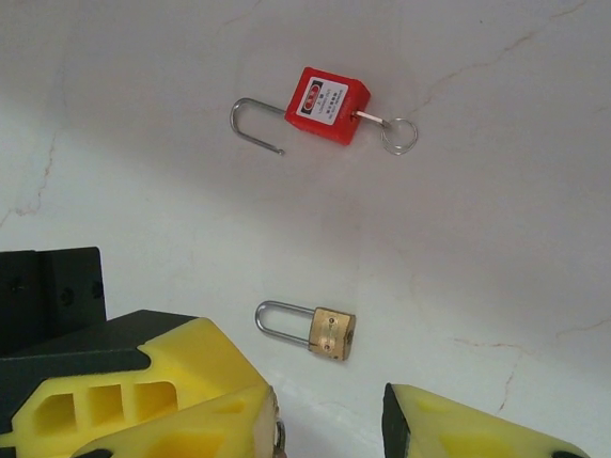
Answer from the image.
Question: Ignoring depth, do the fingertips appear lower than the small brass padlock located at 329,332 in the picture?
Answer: yes

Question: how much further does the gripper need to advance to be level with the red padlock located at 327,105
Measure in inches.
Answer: 8.6 inches

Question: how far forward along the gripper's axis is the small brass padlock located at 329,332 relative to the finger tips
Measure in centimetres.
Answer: 15.0 centimetres

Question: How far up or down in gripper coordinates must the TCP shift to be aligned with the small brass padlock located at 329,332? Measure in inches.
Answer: down 3.6 inches

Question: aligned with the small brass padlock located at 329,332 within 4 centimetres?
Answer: no

